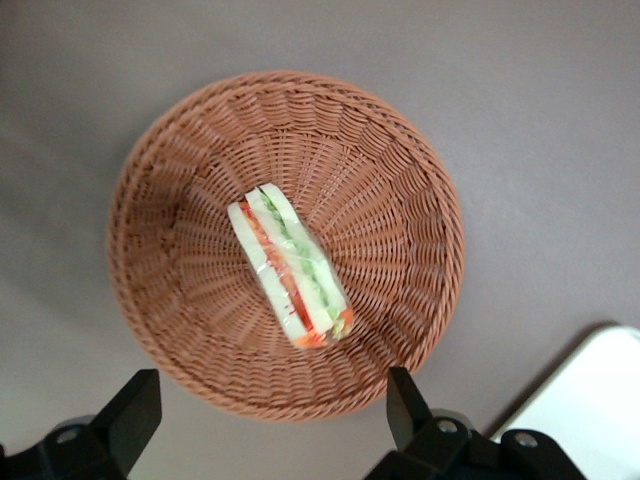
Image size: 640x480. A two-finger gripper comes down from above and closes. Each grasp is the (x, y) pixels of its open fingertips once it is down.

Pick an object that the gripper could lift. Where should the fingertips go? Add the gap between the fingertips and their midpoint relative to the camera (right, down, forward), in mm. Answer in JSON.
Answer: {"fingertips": [[258, 306], [343, 261]], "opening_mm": 69, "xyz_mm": [-15, 27, 274]}

